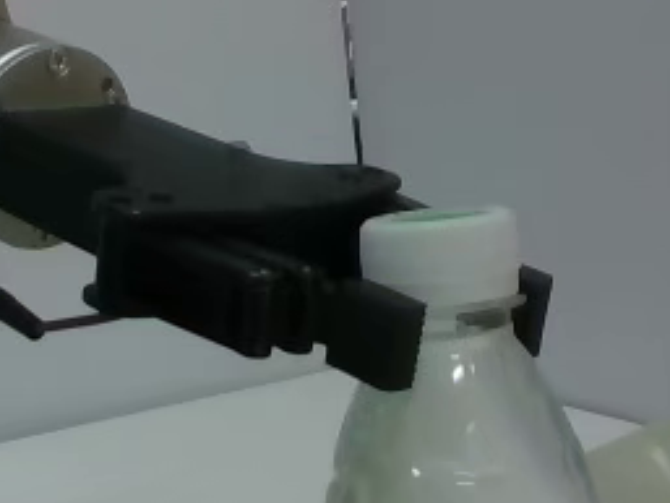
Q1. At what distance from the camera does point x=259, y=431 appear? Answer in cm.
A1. 88.1

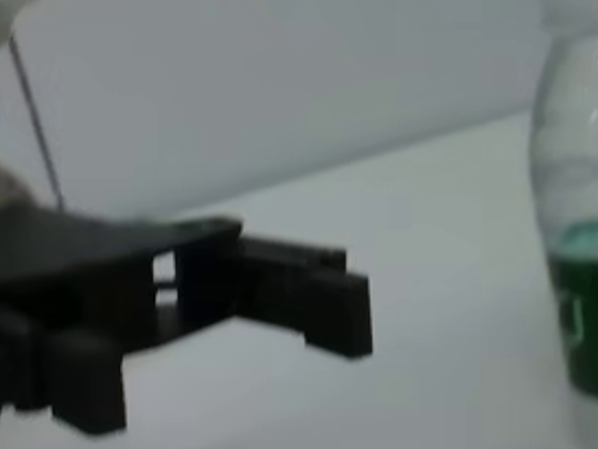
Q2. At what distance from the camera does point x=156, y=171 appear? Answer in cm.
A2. 89.9

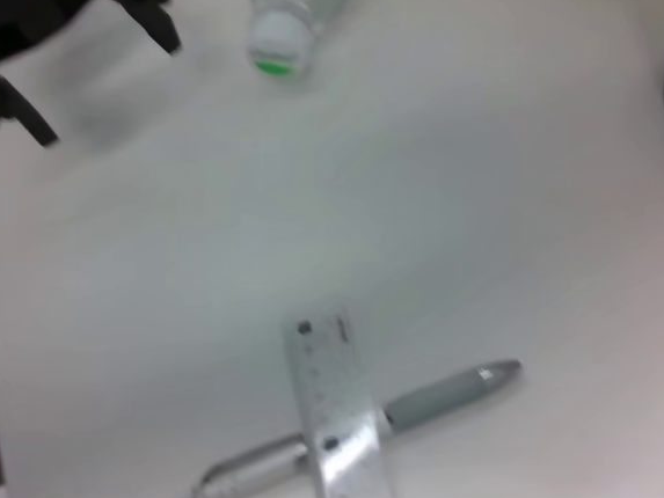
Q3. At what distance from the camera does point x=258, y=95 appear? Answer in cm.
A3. 38.6

